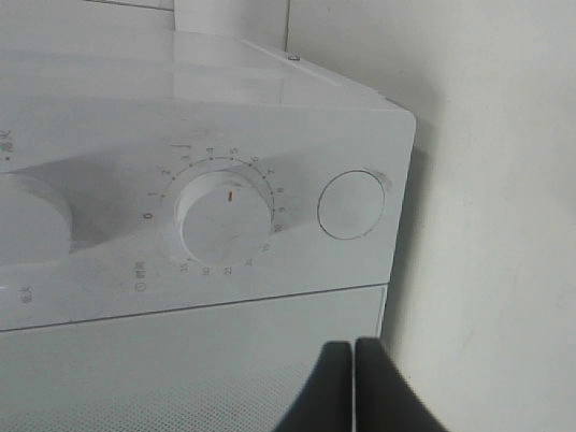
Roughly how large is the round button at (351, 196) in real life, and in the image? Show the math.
Actual span ≈ 3.4 cm
Edge pixels: (351, 171), (351, 239)
Apparent span = 239 - 171 = 68 px
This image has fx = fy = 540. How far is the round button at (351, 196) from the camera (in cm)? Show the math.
Depth = focal length * actual span / apparent span = 540 * 3.4 / 68 = 27.0 cm
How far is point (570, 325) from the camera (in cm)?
18.8
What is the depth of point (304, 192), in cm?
23.9
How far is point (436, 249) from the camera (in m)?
0.26
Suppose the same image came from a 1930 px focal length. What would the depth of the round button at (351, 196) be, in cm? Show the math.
Depth = focal length * actual span / apparent span = 1930 * 3.4 / 68 = 96.5 cm
